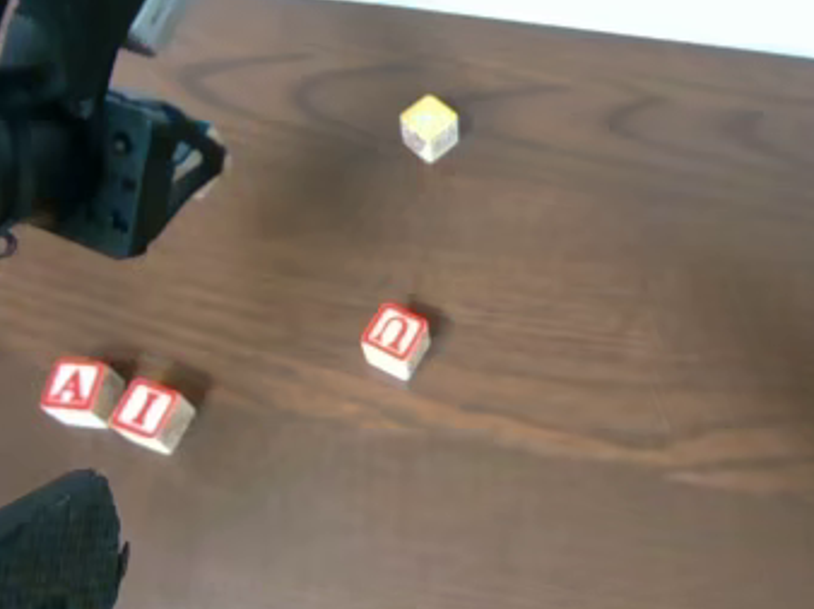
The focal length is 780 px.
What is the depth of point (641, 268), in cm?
52.5
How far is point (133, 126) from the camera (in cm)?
31.5
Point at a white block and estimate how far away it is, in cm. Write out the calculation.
Location: (85, 388)
Edges: (48, 378), (113, 404)
Apparent size = √((113 − 48)² + (404 − 378)²) = 70 px
True size ≈ 3.9 cm
Depth = focal length × true size / apparent size = 780 × 3.9 / 70 = 43.5 cm
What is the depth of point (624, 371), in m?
0.487
